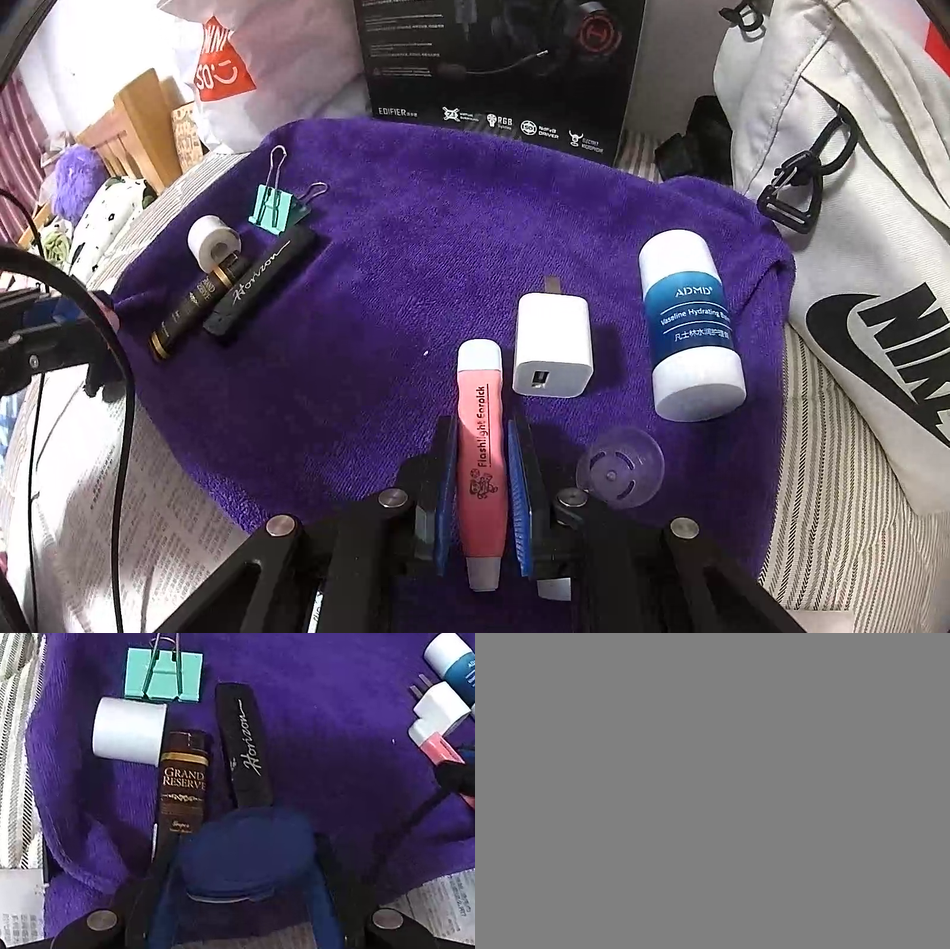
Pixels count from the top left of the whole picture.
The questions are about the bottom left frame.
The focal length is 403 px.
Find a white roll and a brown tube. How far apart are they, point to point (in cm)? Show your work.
White roll: at (128, 729), depth ~ 17.2 cm
Brown tube: at (184, 788), depth ~ 17.9 cm
Gap across the image ~ 3.5 cm
Depth gap = 17.9 - 17.2 = 0.7 cm
Total distance = sqrt(gap across the image**2 + depth gap**2) = sqrt(3.5**2 + 0.7**2) = 3.6 cm
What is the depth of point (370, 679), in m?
0.275
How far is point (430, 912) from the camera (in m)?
0.185
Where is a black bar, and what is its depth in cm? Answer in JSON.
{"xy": [246, 745], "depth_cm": 20.0}
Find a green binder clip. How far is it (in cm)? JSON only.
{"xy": [164, 674], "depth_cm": 21.3}
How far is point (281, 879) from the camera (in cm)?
9.7
